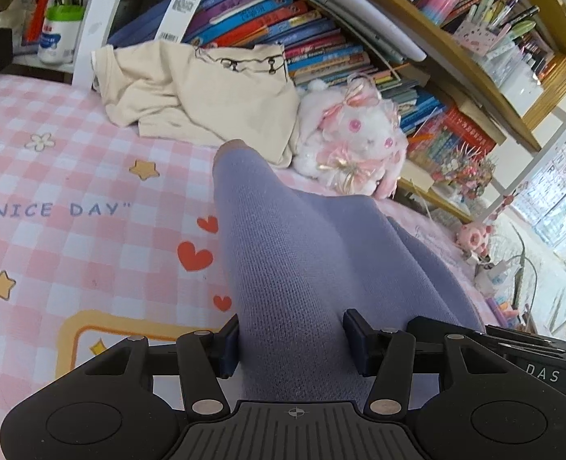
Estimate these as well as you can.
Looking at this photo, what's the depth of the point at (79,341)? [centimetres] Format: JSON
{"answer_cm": 16.5}
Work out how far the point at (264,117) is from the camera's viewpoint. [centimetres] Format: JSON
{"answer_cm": 42.4}
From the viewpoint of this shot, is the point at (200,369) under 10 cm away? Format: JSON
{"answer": true}
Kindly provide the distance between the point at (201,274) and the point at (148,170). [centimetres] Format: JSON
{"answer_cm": 14.4}
